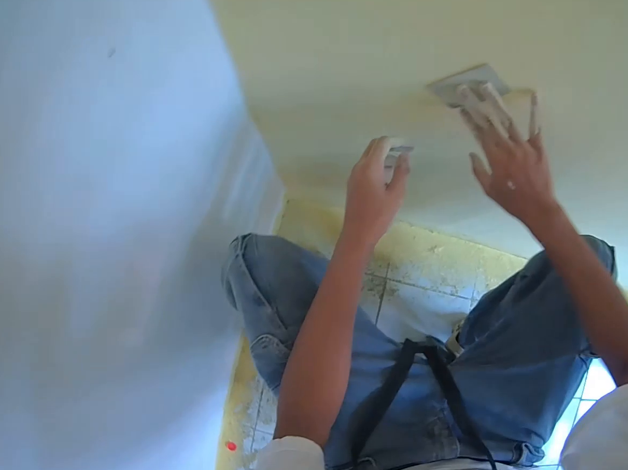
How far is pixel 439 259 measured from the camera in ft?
3.317

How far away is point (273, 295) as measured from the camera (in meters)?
0.436

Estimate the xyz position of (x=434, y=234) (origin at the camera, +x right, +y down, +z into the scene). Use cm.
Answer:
(39.2, -0.4, 103.2)

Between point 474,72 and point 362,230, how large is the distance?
0.837 feet

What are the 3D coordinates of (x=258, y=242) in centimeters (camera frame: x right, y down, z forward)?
(-8.1, 1.0, 47.7)

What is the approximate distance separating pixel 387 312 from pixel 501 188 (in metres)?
0.696

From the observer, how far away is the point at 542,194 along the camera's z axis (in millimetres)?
337

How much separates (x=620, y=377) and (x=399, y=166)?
42.2 centimetres

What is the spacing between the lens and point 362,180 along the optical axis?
40.7 centimetres

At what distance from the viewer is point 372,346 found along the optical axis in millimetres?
453

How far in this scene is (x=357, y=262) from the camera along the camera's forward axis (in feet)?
1.298

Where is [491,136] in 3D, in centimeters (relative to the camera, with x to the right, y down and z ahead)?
(22.3, -13.3, 36.7)

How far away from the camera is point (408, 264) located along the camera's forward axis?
1.020 m

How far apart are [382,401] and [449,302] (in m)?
0.655

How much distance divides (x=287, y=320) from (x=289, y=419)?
0.131 metres

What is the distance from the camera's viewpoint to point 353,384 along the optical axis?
423 mm

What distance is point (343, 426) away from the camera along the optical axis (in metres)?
0.404
